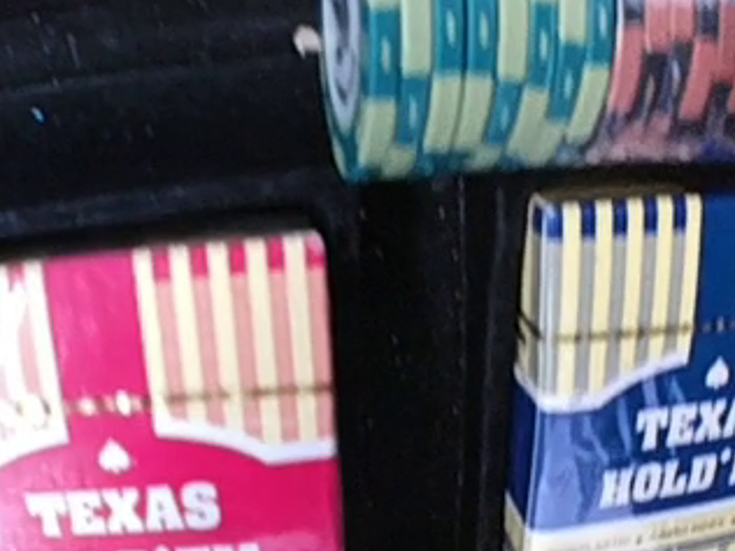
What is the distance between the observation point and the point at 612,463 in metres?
0.12

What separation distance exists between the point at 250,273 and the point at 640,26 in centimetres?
5.8

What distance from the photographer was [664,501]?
130 millimetres

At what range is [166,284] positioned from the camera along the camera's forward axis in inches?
4.06

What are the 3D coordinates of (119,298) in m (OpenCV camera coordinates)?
(-0.033, 0.003, 0.103)

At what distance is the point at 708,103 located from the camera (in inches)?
3.51

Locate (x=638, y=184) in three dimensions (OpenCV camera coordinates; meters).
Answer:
(0.041, -0.014, 0.116)

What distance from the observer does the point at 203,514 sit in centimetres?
11.5

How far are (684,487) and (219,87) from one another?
0.336 feet

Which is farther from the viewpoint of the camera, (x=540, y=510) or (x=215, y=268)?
(x=540, y=510)

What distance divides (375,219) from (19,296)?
56mm

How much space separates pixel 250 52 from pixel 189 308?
39 millimetres

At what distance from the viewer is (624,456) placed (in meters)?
0.12

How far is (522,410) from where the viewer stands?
128 millimetres

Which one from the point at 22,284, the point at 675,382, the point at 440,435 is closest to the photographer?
the point at 22,284

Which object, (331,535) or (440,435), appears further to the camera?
(440,435)

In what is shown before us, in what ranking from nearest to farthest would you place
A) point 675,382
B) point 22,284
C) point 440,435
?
point 22,284 → point 675,382 → point 440,435

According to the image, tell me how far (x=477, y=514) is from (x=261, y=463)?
0.05 m

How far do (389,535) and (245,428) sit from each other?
5.2cm

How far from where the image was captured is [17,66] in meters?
0.11

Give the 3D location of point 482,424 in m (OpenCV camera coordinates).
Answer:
(0.020, 0.025, 0.134)

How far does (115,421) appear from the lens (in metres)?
0.11

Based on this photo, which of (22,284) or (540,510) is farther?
(540,510)
